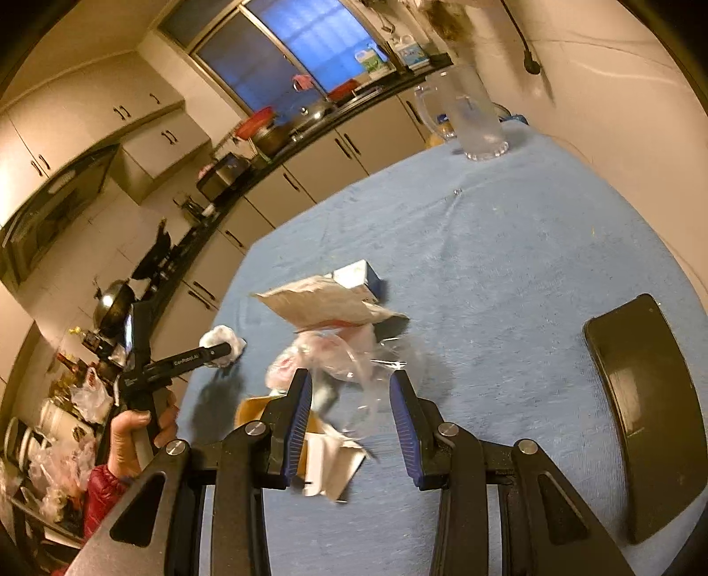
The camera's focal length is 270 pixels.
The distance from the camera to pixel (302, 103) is 62.0 inches.
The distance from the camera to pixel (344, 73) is 55.0 inches.
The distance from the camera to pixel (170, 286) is 39.3 inches.
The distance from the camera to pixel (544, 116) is 16.8 inches.
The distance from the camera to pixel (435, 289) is 10.3 inches.
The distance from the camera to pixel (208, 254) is 48.4 inches.
